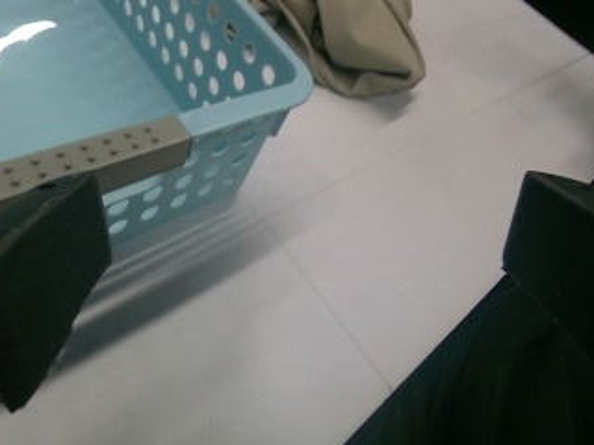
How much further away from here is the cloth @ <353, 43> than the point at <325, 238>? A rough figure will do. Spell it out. six centimetres
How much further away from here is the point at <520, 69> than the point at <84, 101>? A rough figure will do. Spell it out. twenty-two centimetres
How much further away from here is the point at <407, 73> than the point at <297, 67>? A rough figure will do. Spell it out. twelve centimetres
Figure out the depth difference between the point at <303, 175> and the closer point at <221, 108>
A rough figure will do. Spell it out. eleven centimetres
